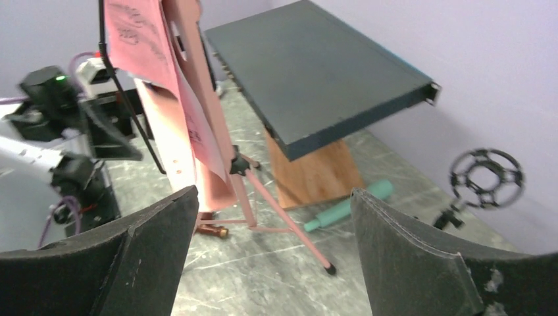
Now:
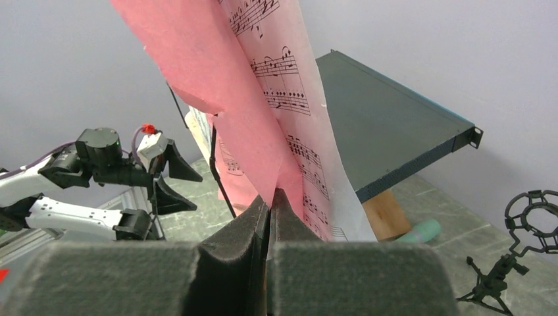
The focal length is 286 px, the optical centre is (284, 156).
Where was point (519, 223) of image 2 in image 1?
[462, 180]
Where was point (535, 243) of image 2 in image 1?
[473, 198]
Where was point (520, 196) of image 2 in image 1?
[465, 154]
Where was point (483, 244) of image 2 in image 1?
[430, 206]
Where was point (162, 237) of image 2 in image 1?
[109, 187]
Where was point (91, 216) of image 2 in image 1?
[23, 153]
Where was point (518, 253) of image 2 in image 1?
[457, 208]
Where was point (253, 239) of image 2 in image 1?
on the gripper
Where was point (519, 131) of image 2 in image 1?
[475, 93]
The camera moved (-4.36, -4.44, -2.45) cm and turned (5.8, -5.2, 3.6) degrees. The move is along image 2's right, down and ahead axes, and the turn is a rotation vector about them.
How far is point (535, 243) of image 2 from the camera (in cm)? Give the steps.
Match in image 1: (473, 198)
Lens distortion: small
Corrected for the turn = (473, 198) rotated by (-5.8, 5.2, -3.6) degrees = (520, 218)
Shift in y = 218 − 243 = -25 px
Pixels from centre = 218 − 156 = 62 px
Depth = (focal length × move down − pixels from centre × move ahead) / shift = (286 × (-4.44) − 62 × (-2.45)) / (-25) = (-1269.84 − (-151.9)) / (-25) = -1117.94 / (-25) = 44.7 cm
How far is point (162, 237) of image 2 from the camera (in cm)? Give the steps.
Match in image 1: (109, 187)
Lens distortion: small
Corrected for the turn = (109, 187) rotated by (-5.8, 5.2, -3.6) degrees = (143, 224)
Shift in x = 143 − 162 = -19 px
Pixels from centre = 143 − 284 = -141 px
Depth = (focal length × move right − pixels from centre × move ahead) / shift = (286 × (-4.36) − (-141) × (-2.45)) / (-19) = (-1246.96 − 345.45) / (-19) = -1592.41 / (-19) = 83.8 cm
